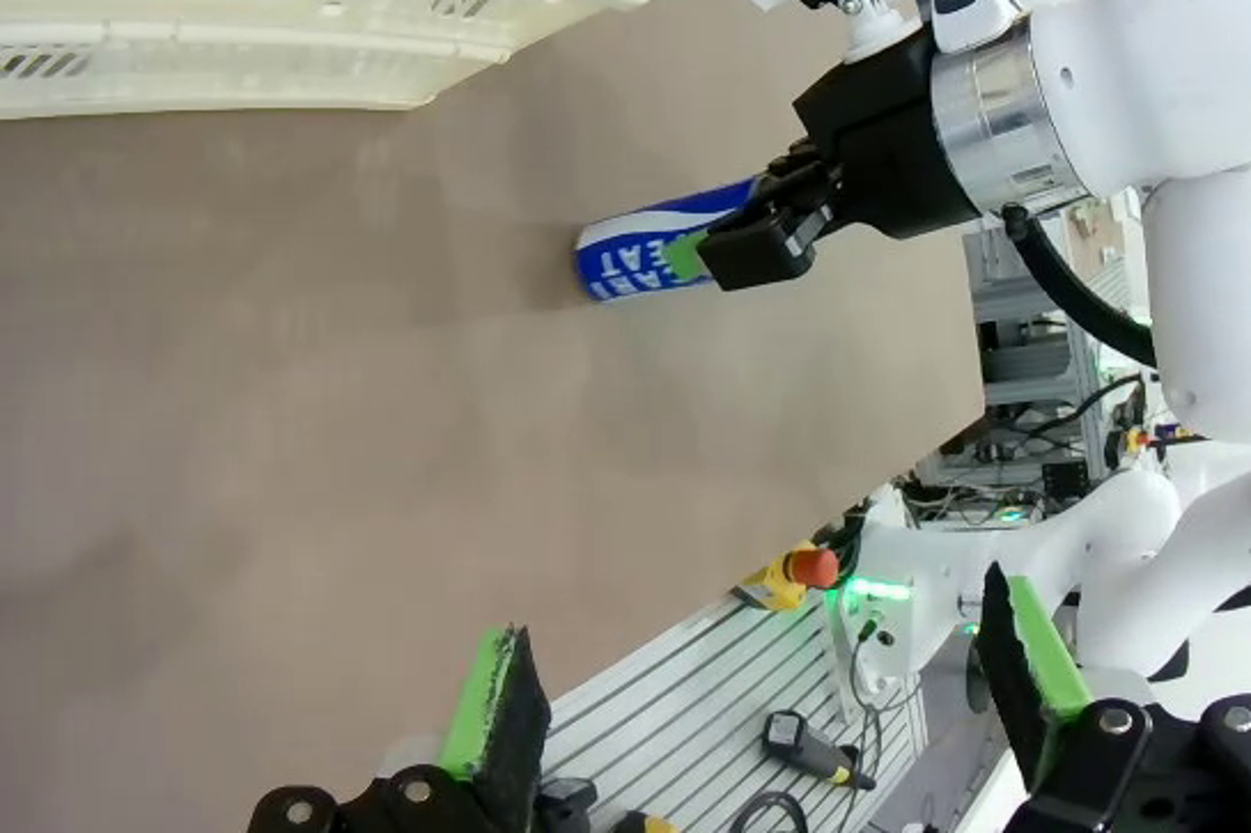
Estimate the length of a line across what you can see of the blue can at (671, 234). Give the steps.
Physical size ≈ 5.1 cm
Edge pixels: (662, 202), (686, 286)
Size in pixels = sqrt((686 - 662)^2 + (286 - 202)^2) = 87 px
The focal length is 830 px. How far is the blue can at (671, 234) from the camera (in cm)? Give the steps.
Distance = focal length * physical size / size in pixels = 830 * 5.1 / 87 = 48.7 cm
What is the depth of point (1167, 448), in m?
2.931
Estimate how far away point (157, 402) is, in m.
0.290
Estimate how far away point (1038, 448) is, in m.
2.612
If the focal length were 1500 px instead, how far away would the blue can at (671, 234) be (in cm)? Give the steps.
Distance = focal length * physical size / size in pixels = 1500 * 5.1 / 87 = 87.9 cm
